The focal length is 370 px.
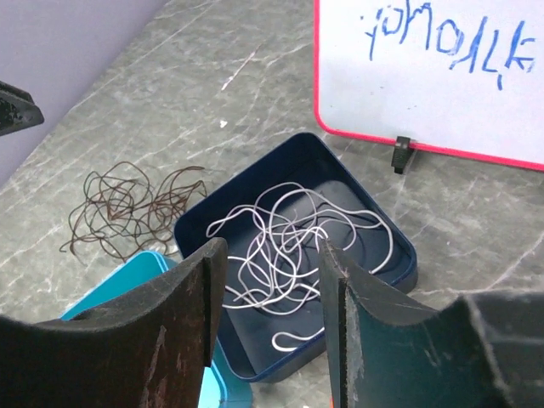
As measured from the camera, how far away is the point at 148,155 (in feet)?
1.780

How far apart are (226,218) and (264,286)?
3.66 inches

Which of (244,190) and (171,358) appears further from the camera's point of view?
(244,190)

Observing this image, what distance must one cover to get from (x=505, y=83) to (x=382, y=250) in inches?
7.07

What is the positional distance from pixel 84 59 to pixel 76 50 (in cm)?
1.9

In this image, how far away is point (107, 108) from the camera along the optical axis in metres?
0.630

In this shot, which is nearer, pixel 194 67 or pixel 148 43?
pixel 194 67

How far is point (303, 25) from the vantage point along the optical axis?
21.41 inches

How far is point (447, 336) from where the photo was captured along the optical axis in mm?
38

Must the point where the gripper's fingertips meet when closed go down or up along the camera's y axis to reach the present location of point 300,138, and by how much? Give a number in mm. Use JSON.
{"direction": "up", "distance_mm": 87}

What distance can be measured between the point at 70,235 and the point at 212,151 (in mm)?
236

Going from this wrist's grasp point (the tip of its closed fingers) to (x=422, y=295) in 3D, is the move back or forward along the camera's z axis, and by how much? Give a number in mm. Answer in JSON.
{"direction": "forward", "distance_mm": 180}

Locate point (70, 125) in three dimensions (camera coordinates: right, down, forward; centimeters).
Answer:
(-34.7, -13.6, 64.7)

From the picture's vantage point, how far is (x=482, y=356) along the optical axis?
0.103 feet

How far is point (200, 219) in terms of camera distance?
1.344 ft

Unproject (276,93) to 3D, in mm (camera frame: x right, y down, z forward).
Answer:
(7, -150, 503)

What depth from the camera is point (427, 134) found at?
13.92 inches

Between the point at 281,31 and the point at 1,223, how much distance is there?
53.5cm

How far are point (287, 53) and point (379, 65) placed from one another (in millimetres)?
211

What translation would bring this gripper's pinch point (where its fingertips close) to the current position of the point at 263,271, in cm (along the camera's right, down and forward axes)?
(-0.8, 5.3, 24.1)

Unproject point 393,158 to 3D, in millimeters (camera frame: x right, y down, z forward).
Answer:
(122, -46, 365)

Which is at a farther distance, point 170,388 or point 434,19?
point 434,19

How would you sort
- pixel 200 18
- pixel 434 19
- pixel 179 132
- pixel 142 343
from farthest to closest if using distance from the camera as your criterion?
pixel 200 18
pixel 179 132
pixel 434 19
pixel 142 343

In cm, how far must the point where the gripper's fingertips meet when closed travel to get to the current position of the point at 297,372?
23.7

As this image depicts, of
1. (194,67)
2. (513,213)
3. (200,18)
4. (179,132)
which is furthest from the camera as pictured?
(200,18)

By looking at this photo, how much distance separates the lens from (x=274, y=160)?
1.305ft

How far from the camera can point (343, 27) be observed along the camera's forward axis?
359mm
